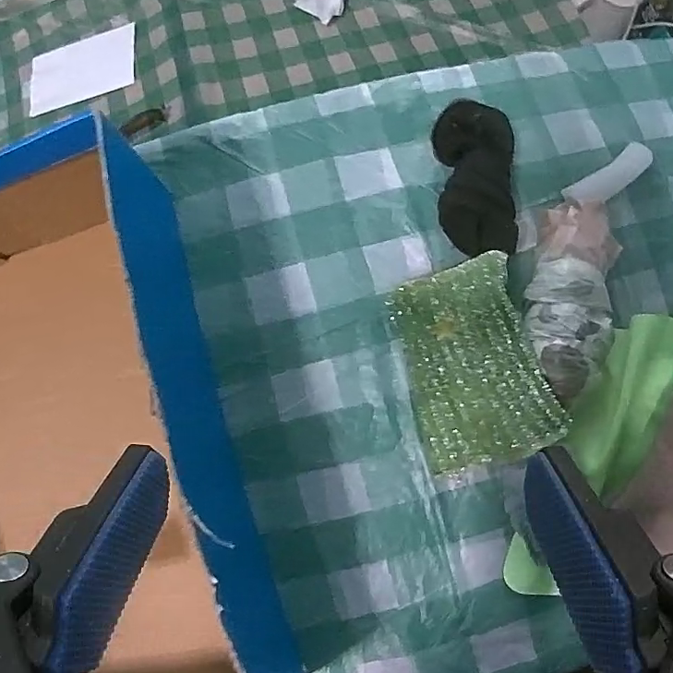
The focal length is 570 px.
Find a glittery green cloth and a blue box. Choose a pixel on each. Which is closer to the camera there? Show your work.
Glittery green cloth: at (482, 396), depth ≈ 27.8 cm
Blue box: at (5, 330), depth ≈ 32.6 cm
Compare the depths: 27.8 < 32.6
Closer to the camera: glittery green cloth
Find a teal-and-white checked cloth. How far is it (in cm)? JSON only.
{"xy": [307, 205], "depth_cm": 33.4}
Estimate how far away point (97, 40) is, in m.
0.756
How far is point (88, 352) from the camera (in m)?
0.321
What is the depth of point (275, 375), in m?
0.315
